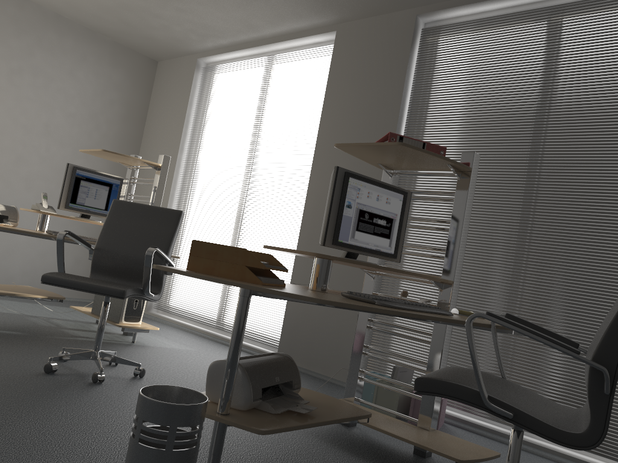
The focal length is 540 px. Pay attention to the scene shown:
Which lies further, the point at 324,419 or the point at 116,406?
the point at 116,406

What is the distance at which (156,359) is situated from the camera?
12.4ft

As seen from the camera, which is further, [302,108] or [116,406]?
[302,108]

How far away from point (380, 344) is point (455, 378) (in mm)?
2244

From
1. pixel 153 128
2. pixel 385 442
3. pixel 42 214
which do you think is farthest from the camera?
pixel 153 128

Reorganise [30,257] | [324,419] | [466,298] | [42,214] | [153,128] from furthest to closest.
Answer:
1. [153,128]
2. [30,257]
3. [42,214]
4. [466,298]
5. [324,419]

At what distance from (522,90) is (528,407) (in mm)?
2577

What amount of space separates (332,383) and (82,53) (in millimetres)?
4458

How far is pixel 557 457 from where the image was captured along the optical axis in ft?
9.90

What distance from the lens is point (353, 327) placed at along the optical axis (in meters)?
4.07

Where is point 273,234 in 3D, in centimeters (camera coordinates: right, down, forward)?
(-33, 3, 504)

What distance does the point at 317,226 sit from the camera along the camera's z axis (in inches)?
176

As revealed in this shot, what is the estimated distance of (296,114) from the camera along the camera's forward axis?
512cm

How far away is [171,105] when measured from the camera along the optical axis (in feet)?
20.4

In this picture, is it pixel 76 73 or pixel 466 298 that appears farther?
pixel 76 73

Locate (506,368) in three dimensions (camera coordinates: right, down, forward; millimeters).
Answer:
(1242, 859, 3364)

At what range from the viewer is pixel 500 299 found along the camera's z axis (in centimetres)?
347

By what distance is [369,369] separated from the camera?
400 centimetres

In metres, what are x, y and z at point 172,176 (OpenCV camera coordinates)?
(-1.51, -0.61, 5.94)

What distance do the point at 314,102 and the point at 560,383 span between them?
3009 mm

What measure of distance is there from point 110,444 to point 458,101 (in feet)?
10.3

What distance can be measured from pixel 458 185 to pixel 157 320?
389 cm

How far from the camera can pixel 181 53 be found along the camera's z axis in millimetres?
6145
